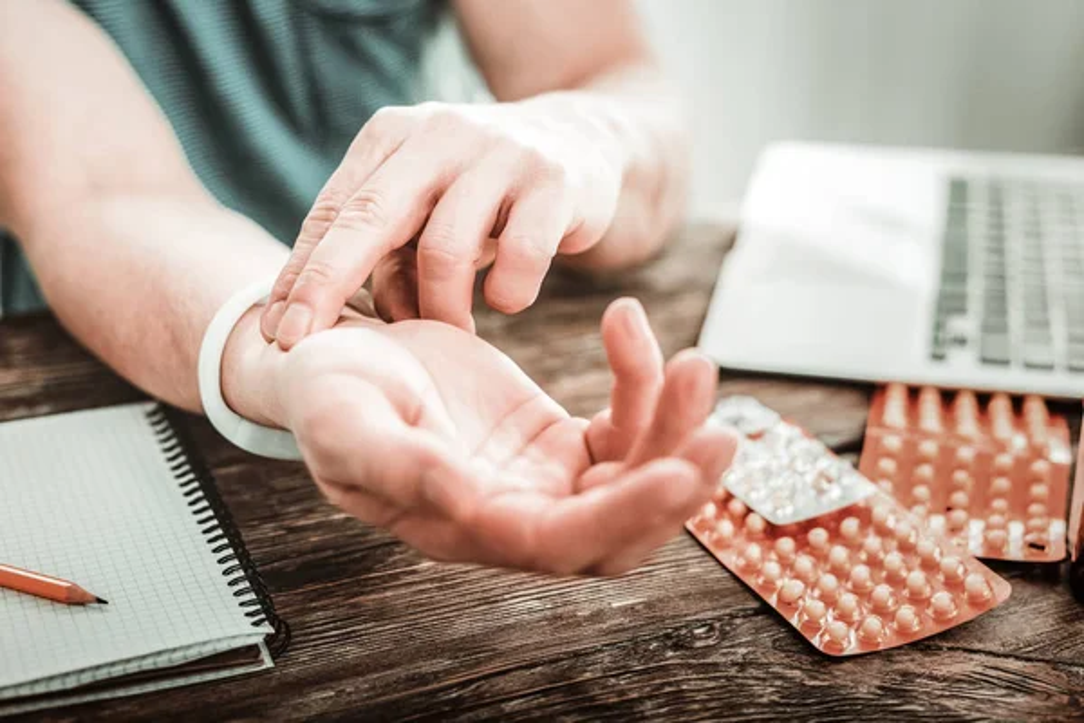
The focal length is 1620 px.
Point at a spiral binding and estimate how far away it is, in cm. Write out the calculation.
Position in the image: (217, 525)
Edges: (156, 405), (282, 651)
Span in the image = √((282 − 156)² + (651 − 405)²) = 276 px
True span ≈ 8.9 cm
Distance from the camera = focal length × true span ÷ span in the image = 1620 × 8.9 ÷ 276 = 52.2 cm
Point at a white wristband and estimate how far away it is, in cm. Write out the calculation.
Position in the image: (214, 382)
Edges: (223, 304), (252, 452)
Span in the image = √((252 − 223)² + (452 − 304)²) = 151 px
True span ≈ 5.1 cm
Distance from the camera = focal length × true span ÷ span in the image = 1620 × 5.1 ÷ 151 = 54.7 cm
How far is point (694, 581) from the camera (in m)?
0.506
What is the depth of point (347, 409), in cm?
42.7
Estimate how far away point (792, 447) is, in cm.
55.7
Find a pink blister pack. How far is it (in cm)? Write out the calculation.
Position in the image: (846, 566)
Edges: (698, 516), (987, 610)
Span in the image = √((987 − 698)² + (610 − 516)²) = 304 px
True span ≈ 9.3 cm
Distance from the camera = focal length × true span ÷ span in the image = 1620 × 9.3 ÷ 304 = 49.6 cm
